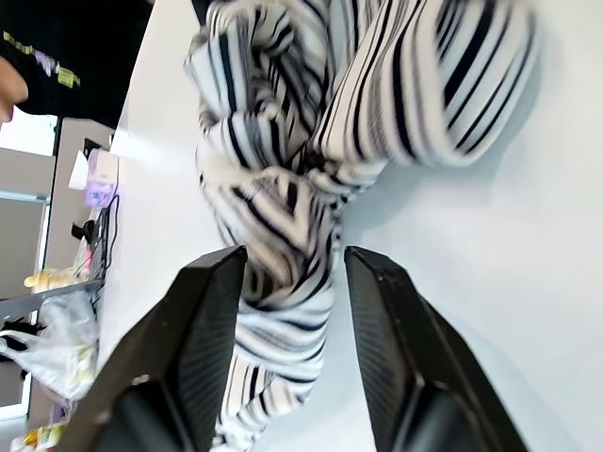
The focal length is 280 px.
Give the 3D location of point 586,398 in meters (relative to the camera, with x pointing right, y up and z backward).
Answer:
(0.080, -0.045, -0.079)

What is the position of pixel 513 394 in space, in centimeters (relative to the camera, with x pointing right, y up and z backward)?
(6.8, -4.9, -9.1)

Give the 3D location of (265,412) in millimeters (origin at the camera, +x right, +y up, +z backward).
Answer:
(-18, -82, -136)

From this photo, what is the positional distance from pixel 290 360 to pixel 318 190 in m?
0.068

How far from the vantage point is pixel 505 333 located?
94 mm

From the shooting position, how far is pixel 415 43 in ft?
0.273

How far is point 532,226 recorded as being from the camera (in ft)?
0.303

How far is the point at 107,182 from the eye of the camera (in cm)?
70.7

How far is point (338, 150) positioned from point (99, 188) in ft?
2.617

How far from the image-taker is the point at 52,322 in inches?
27.98

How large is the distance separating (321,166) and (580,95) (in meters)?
0.084

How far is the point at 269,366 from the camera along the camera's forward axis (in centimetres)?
11.1

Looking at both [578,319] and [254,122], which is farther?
[254,122]

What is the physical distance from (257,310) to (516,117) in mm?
111

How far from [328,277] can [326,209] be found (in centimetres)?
2.6

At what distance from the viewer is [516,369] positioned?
91mm

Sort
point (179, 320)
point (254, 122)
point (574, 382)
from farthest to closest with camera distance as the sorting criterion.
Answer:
point (254, 122)
point (574, 382)
point (179, 320)

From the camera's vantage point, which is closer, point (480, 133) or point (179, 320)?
point (179, 320)

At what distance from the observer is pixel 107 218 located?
789 millimetres

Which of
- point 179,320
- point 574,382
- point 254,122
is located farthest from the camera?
point 254,122

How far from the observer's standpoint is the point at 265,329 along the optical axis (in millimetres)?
104

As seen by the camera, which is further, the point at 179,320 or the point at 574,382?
the point at 574,382
